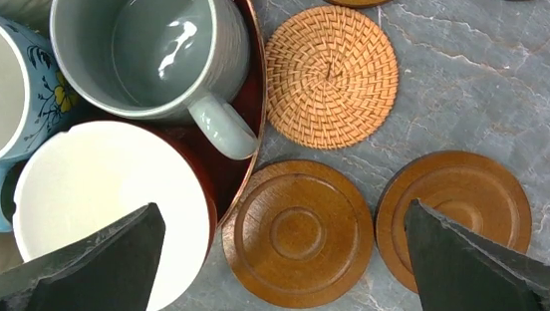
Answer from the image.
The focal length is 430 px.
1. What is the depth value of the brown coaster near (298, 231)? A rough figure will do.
0.31 metres.
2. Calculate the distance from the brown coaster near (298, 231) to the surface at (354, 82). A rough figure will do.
0.11 metres.
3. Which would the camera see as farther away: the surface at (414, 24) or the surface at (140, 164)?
The surface at (414, 24).
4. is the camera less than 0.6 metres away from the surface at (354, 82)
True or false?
True.
